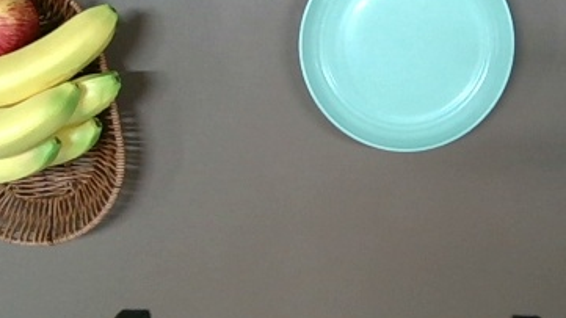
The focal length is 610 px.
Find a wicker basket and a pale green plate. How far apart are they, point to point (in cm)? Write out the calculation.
Wicker basket: at (36, 201), depth ≈ 62.0 cm
Pale green plate: at (405, 44), depth ≈ 58.0 cm
Difference across the image ≈ 40.7 cm
Depth difference = 62.0 − 58.0 = 4.0 cm
Distance = √(difference across the image² + depth difference²) = √(40.7² + 4.0²) = 40.9 cm
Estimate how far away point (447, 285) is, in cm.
63.6
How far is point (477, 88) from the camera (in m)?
0.58
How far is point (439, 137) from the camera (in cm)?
58.4
